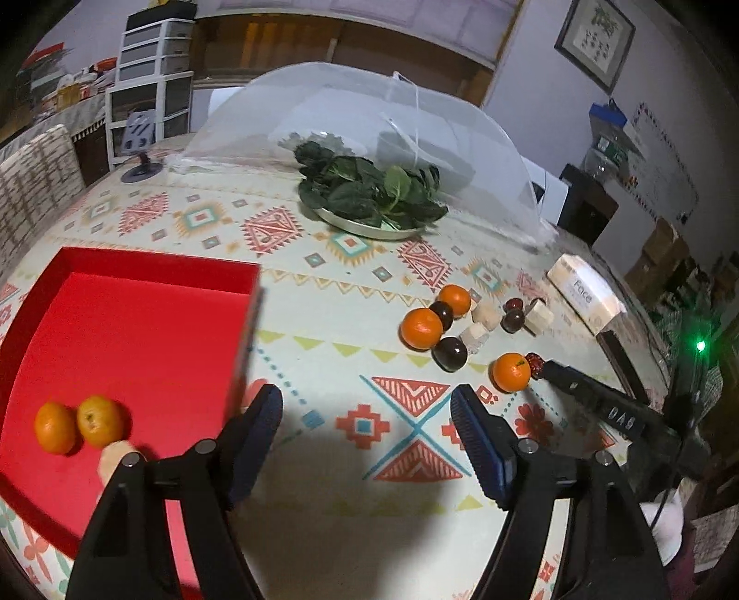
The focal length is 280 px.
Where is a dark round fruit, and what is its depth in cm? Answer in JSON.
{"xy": [450, 353], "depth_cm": 21.8}
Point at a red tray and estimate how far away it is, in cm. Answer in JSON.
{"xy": [150, 332], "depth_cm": 17.1}
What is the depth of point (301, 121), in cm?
40.1
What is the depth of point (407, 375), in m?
0.218
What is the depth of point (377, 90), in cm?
39.0
